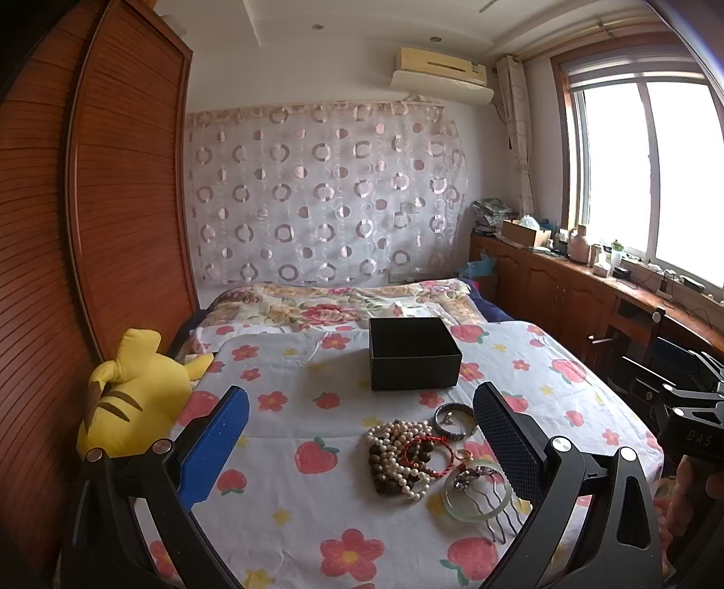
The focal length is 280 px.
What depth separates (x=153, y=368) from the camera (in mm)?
532

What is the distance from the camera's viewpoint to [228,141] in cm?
170.4

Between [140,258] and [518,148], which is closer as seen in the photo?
[140,258]

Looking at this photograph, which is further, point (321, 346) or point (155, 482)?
point (321, 346)

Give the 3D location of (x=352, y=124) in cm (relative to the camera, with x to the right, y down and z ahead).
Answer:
(-6.8, -142.0, 182.1)

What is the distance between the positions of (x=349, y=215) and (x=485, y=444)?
2047mm

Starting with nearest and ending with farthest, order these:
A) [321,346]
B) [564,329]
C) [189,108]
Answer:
1. [321,346]
2. [564,329]
3. [189,108]

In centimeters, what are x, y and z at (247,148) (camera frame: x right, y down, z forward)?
(-87.7, -122.9, 176.3)

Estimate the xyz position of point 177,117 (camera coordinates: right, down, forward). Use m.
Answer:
(-0.846, -0.875, 0.836)

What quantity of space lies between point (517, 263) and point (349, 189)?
1372mm

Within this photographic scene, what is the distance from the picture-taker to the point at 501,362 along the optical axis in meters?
0.441

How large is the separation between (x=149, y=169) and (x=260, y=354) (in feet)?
3.058

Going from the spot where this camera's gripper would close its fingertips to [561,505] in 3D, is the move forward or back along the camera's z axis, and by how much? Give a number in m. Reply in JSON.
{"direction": "back", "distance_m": 0.092}

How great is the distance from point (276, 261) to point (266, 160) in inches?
32.29

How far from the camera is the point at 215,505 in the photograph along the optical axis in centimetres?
19.9

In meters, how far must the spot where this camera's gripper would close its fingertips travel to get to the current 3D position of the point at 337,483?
0.186

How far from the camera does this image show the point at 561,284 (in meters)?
1.329

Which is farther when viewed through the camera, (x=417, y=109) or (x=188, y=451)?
(x=417, y=109)

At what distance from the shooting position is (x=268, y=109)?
1667mm

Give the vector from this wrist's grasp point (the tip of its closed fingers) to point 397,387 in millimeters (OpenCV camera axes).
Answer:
(51, 77, 254)

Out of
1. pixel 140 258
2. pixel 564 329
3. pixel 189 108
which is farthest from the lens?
pixel 189 108

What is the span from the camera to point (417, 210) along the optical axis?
2149mm

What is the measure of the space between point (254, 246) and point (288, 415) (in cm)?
199.2

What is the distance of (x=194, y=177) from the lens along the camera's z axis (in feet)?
5.758

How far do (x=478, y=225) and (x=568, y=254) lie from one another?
0.915 metres

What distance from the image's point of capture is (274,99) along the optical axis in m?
1.651

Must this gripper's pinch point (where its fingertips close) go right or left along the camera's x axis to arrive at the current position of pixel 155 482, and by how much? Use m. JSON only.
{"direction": "left", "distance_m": 0.053}
